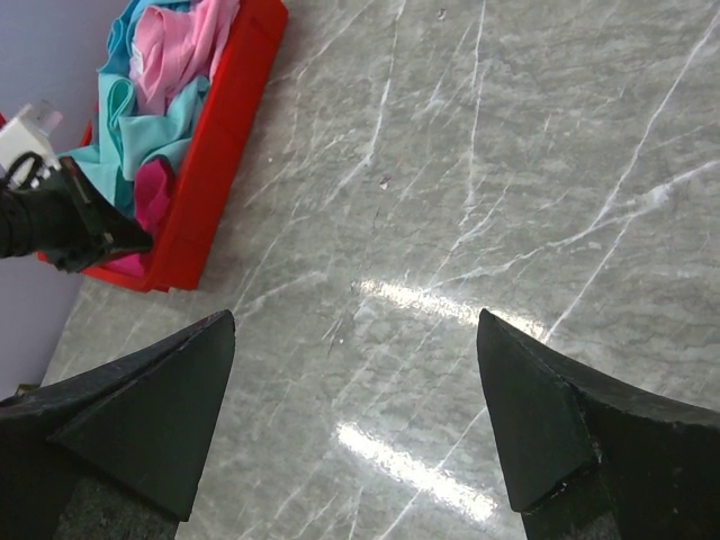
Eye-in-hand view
Can you tell how far the surface at 604,449 is from the camera in centimetres? Round it. Number only.
7

Depth check: is the surface at 428,183 in front of the surface at 692,225 from the camera's point of view? (yes/no)
no

What is the Euclidean distance between the surface at 312,245 and the surface at 428,183 in centimetres? Round it. Number only.
14

If I'm looking through this camera, how far away is the surface at 161,119 in centimetres? Round it. Number only.
51

Of the two, the surface at 312,245 and the surface at 509,426, which is closest to the camera?
surface at 509,426

What's the distance from my viewpoint to the surface at 323,331 in centimetres? Round it. Number only.
43

how far apart the surface at 604,449 and the surface at 692,225
I need it in centimetres. Round it. Number only.
30

Judging from the image, how far is the surface at 509,426 from the surface at 323,331 in centimetres? Round it. Number only.
33

